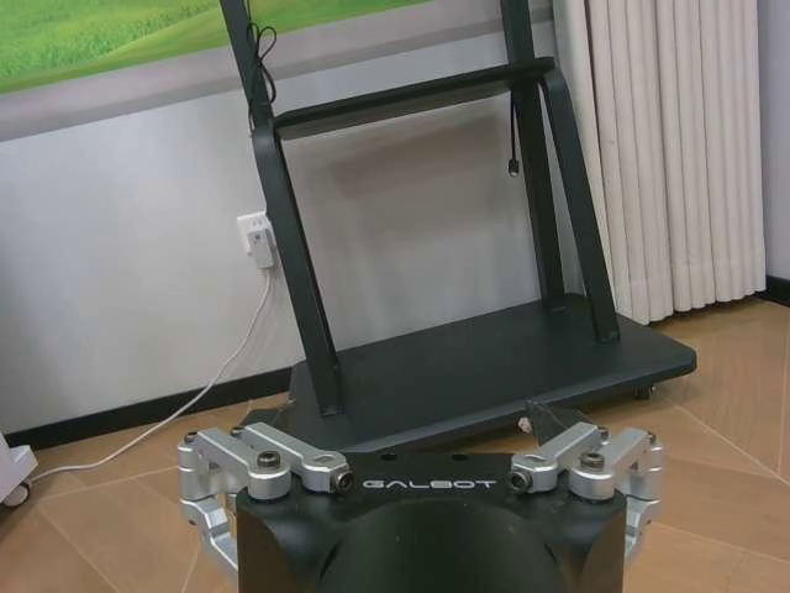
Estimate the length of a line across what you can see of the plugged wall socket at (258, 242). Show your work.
True size ≈ 12.6 cm
Opposite edges: (251, 213), (266, 268)
Size in the image = √((266 − 251)² + (268 − 213)²) = 57 px
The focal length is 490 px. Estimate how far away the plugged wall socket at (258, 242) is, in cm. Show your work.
Depth = focal length × true size ÷ size in the image = 490 × 12.6 ÷ 57 = 108.3 cm
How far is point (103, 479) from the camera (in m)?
0.968
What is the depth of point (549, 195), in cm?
101.8
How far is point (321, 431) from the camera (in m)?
0.804
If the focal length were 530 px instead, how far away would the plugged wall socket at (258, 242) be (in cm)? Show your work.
Depth = focal length × true size ÷ size in the image = 530 × 12.6 ÷ 57 = 117.2 cm
